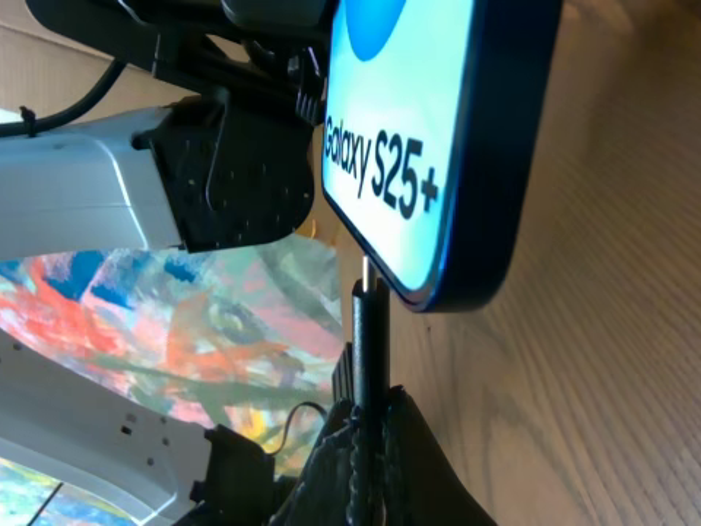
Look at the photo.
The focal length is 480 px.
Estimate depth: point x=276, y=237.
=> ~0.230 meters
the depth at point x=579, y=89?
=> ~0.278 meters
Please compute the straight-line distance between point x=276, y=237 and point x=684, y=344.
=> ~0.176 meters
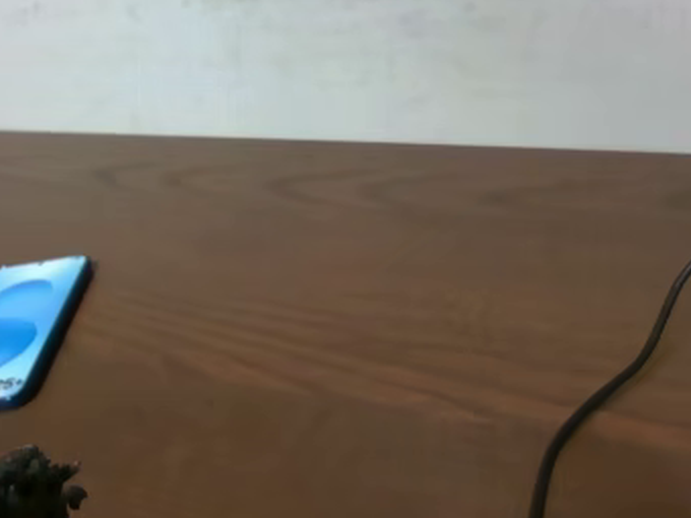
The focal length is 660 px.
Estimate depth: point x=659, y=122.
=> ~0.552 meters
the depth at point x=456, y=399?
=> ~0.341 meters
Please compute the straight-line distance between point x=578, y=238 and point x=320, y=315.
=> ~0.192 meters
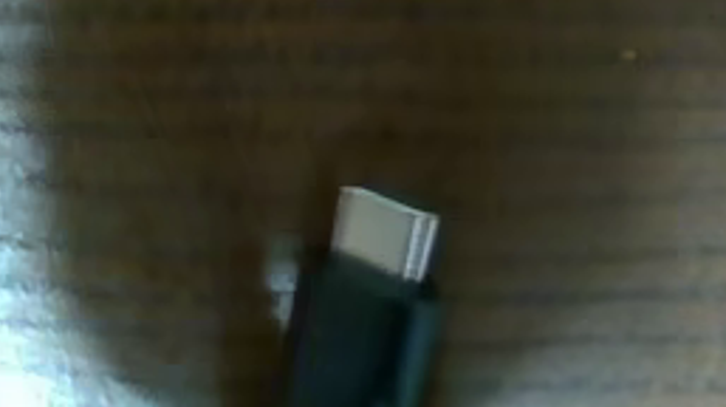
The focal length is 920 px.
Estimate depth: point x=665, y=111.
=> ~0.078 meters
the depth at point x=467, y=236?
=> ~0.083 meters
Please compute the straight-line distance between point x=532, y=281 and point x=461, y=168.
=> ~0.013 meters
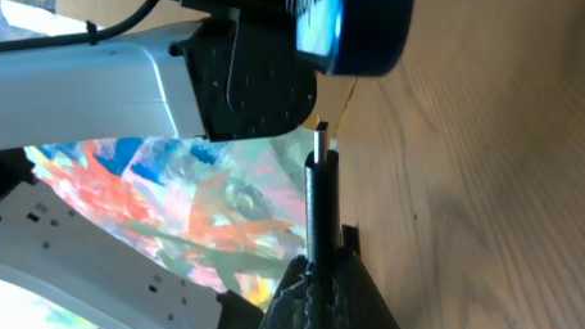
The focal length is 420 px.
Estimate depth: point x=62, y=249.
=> ~0.315 meters
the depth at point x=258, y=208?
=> ~1.054 meters
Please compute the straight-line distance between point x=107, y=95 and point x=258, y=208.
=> ~0.829 meters
